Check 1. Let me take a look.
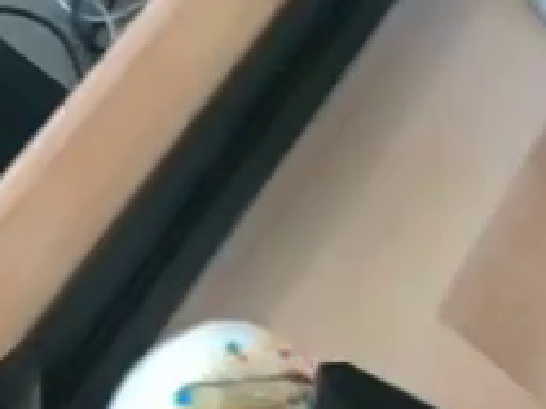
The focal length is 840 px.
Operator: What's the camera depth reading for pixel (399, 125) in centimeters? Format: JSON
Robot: {"answer_cm": 21.0}
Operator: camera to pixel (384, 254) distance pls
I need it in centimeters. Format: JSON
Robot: {"answer_cm": 19.9}
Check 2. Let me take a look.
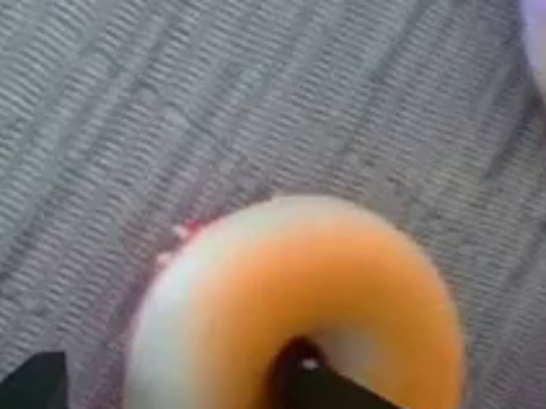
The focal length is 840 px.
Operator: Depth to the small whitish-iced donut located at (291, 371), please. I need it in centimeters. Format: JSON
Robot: {"answer_cm": 10.7}
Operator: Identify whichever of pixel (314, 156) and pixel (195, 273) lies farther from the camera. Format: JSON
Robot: {"answer": "pixel (314, 156)"}
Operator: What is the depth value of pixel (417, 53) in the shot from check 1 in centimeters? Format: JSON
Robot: {"answer_cm": 21.8}
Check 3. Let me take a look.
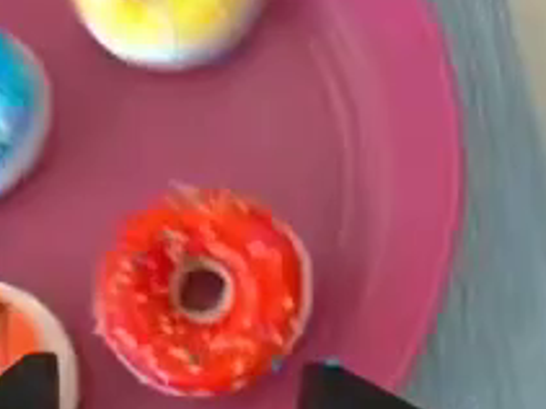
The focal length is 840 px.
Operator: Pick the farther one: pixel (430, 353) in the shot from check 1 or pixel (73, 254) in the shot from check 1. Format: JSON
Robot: {"answer": "pixel (430, 353) in the shot from check 1"}
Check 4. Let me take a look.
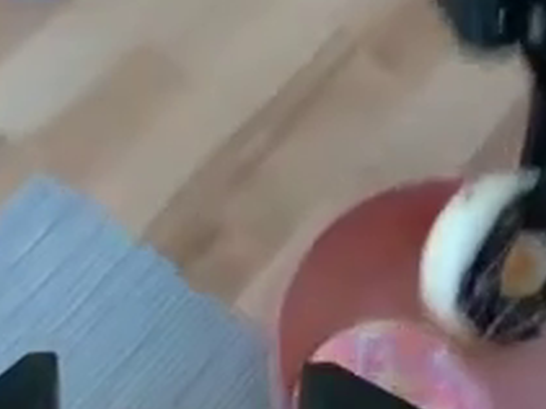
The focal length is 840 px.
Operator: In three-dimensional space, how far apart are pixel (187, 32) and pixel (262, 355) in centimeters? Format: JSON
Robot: {"answer_cm": 18.9}
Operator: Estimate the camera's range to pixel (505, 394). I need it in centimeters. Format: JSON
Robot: {"answer_cm": 39.7}
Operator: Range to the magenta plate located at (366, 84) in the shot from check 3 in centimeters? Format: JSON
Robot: {"answer_cm": 21.9}
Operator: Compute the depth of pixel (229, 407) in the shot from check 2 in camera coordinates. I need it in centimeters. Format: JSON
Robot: {"answer_cm": 10.6}
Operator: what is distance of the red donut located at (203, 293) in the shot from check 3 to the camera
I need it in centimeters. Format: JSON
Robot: {"answer_cm": 20.3}
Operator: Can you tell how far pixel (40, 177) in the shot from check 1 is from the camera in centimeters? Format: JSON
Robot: {"answer_cm": 17.1}
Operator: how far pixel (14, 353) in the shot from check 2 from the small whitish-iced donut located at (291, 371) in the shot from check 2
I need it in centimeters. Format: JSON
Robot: {"answer_cm": 3.7}
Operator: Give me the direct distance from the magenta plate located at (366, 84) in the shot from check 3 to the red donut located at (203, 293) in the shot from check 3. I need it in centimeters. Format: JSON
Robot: {"answer_cm": 6.7}
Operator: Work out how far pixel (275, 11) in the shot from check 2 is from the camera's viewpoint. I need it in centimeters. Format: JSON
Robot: {"answer_cm": 12.4}
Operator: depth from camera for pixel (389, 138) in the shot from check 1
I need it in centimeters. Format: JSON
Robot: {"answer_cm": 20.8}
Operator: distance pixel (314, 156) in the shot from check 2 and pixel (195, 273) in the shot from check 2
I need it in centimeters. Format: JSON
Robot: {"answer_cm": 3.2}
